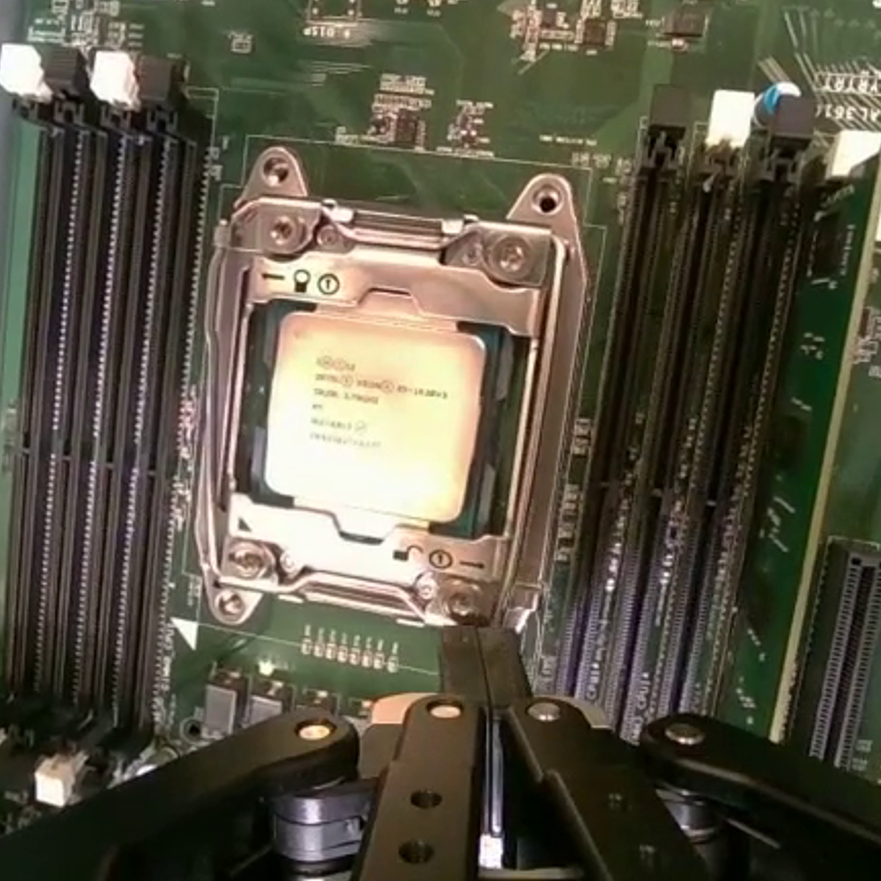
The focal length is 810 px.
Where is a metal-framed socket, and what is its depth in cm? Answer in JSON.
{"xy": [232, 440], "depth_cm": 16.8}
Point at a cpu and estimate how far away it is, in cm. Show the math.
Pixel: (373, 411)
Edges: (269, 409), (479, 425)
Apparent size = √((479 − 269)² + (425 − 409)²) = 211 px
True size ≈ 4.3 cm
Distance from the camera = focal length × true size / apparent size = 810 × 4.3 / 211 = 16.5 cm
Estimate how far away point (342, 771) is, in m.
0.106
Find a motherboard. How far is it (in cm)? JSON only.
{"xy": [577, 29], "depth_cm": 15.4}
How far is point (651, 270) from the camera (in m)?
0.154
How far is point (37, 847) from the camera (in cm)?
8.1
